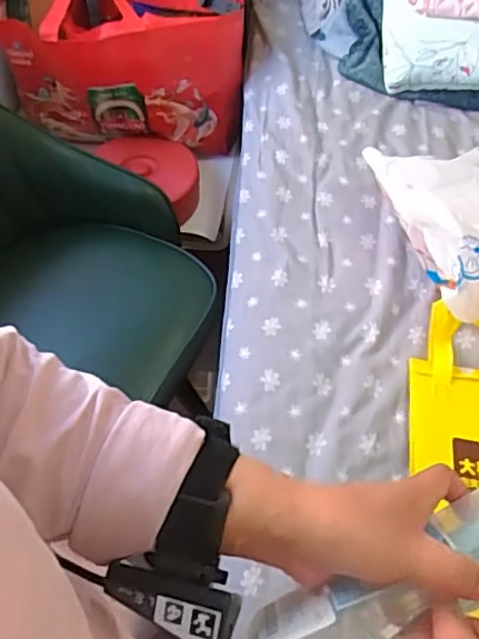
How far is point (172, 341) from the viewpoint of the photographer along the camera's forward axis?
98.3 centimetres

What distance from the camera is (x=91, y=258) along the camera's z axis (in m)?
1.014

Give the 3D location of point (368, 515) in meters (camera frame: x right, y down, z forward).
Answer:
(0.066, 0.098, 0.323)

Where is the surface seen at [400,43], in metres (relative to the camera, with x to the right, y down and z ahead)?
(0.282, -0.484, 1.029)

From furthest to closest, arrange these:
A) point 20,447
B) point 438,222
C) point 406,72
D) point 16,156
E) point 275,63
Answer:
point 275,63 → point 406,72 → point 16,156 → point 438,222 → point 20,447

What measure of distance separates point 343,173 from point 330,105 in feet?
0.594

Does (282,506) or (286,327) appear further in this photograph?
(286,327)

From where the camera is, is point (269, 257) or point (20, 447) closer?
point (20, 447)

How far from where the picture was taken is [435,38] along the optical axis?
3.303 feet

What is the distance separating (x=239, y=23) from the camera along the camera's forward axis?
3.421 ft

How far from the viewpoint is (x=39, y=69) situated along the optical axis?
3.521ft

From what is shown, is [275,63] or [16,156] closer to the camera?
[16,156]

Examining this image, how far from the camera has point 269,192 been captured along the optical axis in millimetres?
1003

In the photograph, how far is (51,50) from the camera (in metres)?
1.017

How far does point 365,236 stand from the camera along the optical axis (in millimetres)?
961

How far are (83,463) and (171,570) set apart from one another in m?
0.075

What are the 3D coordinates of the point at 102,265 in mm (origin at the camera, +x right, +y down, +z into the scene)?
(-220, -92, 1013)

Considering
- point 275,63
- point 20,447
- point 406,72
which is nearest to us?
point 20,447

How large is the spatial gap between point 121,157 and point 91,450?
35.81 inches

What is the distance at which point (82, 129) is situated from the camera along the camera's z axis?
1186 mm

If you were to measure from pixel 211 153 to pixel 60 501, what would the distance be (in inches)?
40.75

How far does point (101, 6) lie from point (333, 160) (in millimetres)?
515

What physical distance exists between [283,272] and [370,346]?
169mm
